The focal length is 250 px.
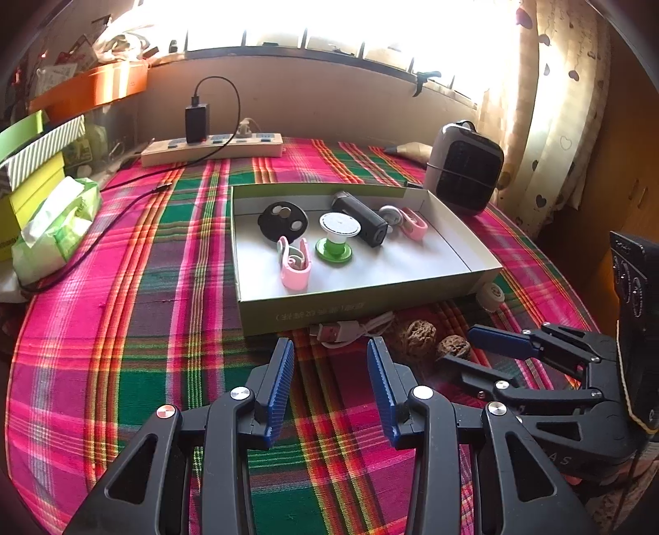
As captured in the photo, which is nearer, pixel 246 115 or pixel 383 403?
pixel 383 403

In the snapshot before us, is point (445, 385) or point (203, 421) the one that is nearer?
point (203, 421)

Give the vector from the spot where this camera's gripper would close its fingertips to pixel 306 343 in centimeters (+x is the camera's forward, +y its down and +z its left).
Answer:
(3.1, 0.6, 1.5)

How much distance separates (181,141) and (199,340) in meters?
0.389

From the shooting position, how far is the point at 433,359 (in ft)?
0.551

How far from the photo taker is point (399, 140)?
1.960 ft

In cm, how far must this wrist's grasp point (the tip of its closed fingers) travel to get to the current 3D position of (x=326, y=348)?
3.3

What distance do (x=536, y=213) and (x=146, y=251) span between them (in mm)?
1100

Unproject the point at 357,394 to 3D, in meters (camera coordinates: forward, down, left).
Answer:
(0.143, 0.069, -0.017)

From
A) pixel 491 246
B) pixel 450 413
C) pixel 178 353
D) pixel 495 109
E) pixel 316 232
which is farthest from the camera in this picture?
pixel 495 109

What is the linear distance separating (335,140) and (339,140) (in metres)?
0.012

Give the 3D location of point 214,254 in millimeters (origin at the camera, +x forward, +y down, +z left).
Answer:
(203, -22, 99)

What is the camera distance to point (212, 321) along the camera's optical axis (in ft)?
0.519

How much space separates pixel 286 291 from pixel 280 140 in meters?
0.319

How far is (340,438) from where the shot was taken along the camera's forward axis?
0.122 metres

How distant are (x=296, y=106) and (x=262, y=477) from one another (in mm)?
640

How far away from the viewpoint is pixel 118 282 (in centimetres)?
16.0

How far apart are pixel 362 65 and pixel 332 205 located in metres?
0.472

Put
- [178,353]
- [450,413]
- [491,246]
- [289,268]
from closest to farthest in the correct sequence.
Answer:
[450,413]
[178,353]
[289,268]
[491,246]

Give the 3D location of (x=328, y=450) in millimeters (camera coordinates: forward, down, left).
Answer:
(116, 92, 0)

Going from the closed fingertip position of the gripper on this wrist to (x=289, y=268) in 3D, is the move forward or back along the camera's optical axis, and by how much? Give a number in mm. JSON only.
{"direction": "forward", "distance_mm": 48}

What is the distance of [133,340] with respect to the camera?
13.3 centimetres

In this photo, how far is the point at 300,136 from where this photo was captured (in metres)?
0.542

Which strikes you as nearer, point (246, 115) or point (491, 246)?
point (491, 246)

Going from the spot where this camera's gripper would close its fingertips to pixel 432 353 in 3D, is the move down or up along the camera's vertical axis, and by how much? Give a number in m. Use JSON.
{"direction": "down", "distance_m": 0.019}

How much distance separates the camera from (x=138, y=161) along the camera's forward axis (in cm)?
33.5

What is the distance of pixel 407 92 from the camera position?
49.8 cm
